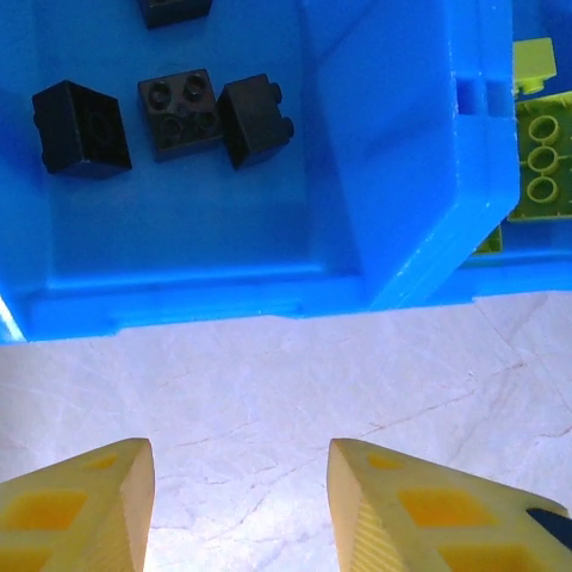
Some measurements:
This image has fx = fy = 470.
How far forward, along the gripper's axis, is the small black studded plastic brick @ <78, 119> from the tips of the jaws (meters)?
0.124
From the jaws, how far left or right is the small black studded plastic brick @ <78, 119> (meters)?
left 0.062
